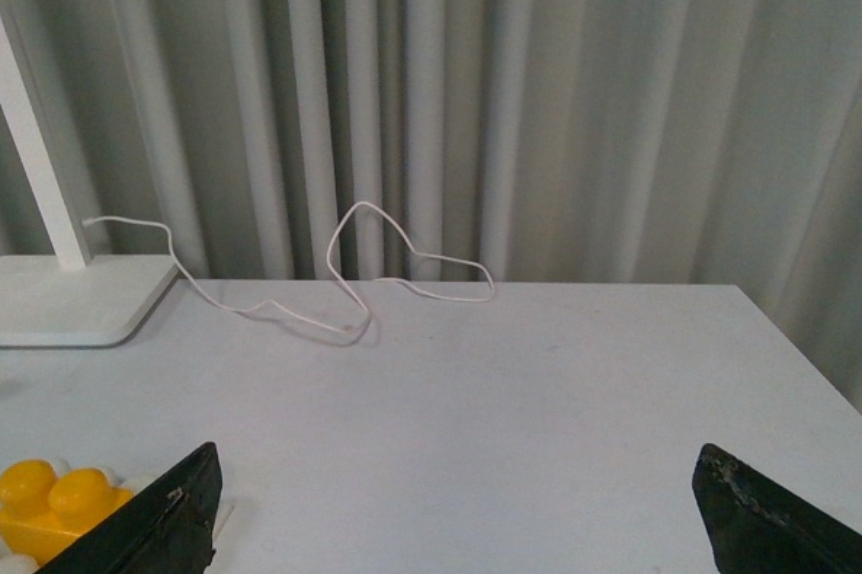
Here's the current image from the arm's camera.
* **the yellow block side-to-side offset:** left by 18.3 centimetres
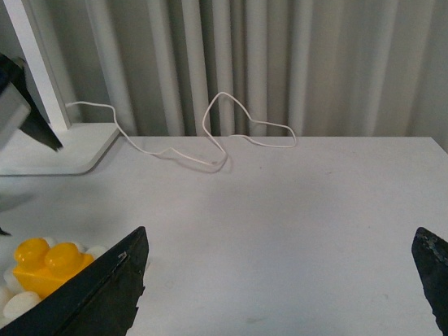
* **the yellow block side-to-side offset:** left by 18.7 centimetres
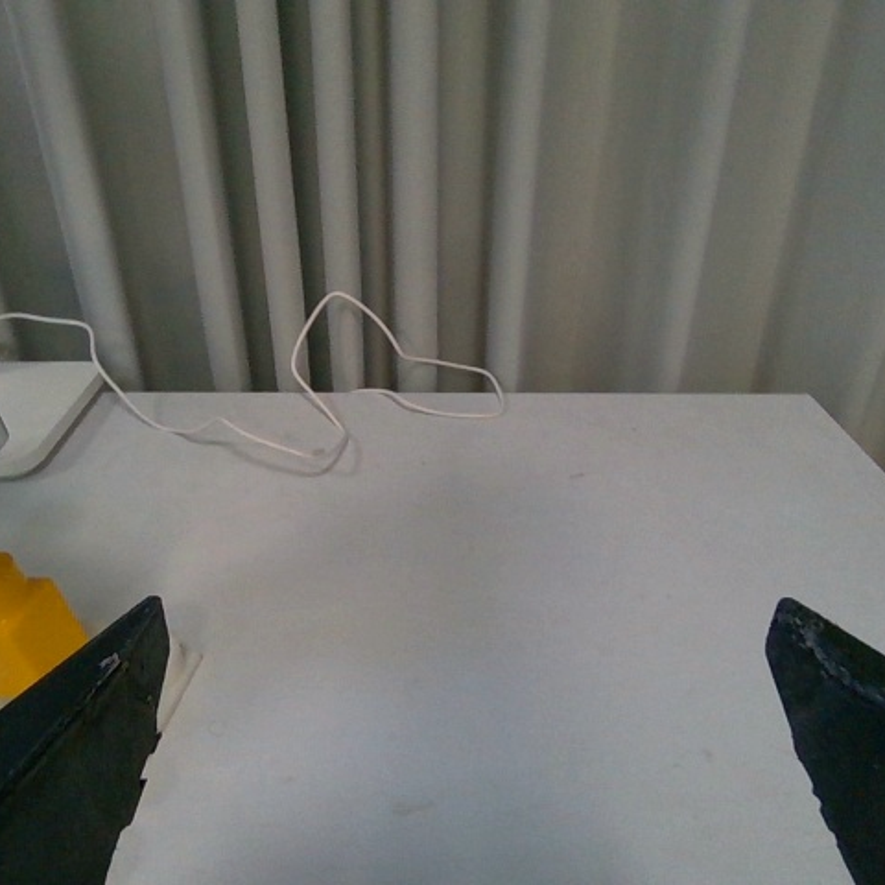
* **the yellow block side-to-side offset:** left by 15.3 centimetres
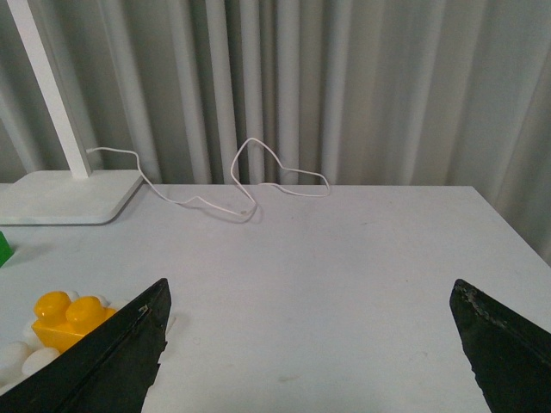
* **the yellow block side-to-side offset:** left by 18.6 centimetres
